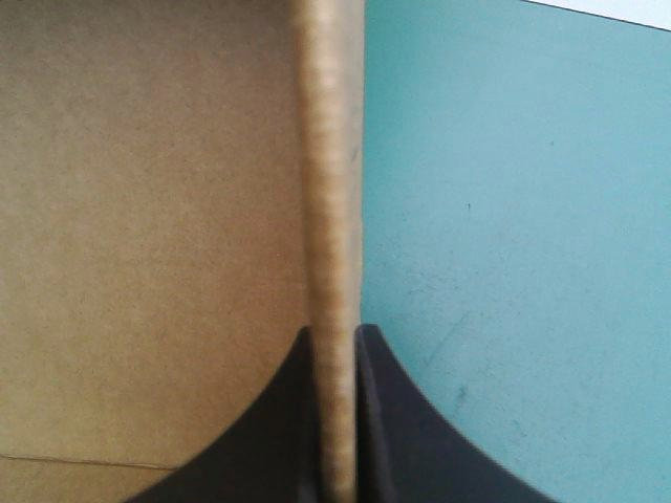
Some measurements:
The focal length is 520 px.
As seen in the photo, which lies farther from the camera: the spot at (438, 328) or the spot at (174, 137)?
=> spot at (438, 328)
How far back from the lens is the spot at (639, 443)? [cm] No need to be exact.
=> 35
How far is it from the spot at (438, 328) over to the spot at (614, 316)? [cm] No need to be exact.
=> 13
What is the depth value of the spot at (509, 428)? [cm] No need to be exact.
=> 36
